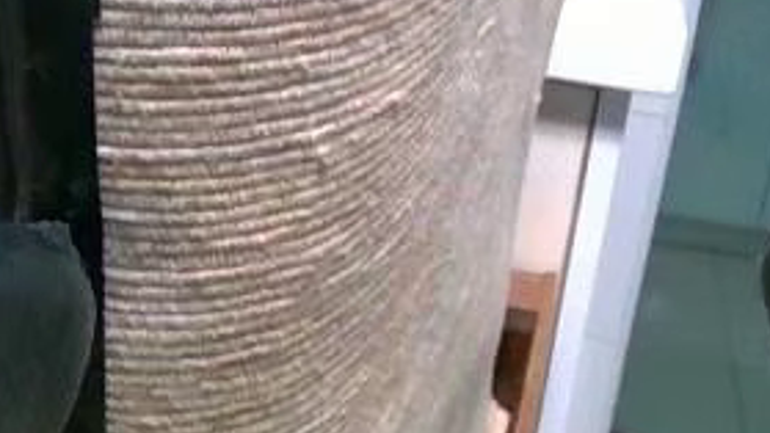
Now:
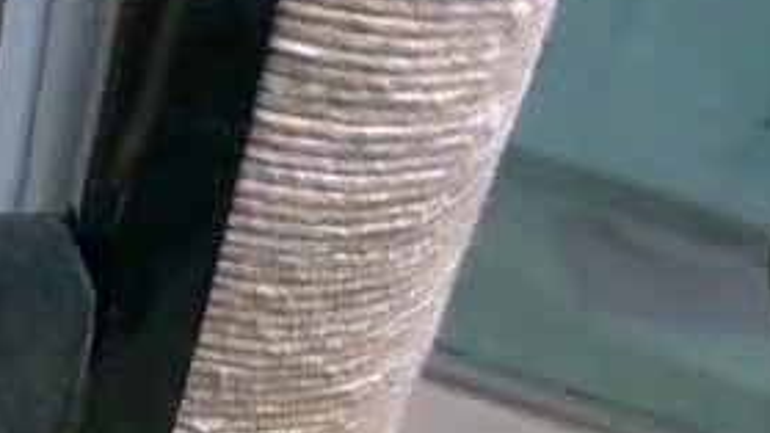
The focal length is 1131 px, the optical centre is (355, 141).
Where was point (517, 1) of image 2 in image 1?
moved
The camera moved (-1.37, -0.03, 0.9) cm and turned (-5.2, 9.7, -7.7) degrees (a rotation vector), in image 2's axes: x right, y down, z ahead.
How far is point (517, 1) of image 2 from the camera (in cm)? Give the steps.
In image 1: it moved, so can't triangulate
Estimated depth ≈ 8.8 cm
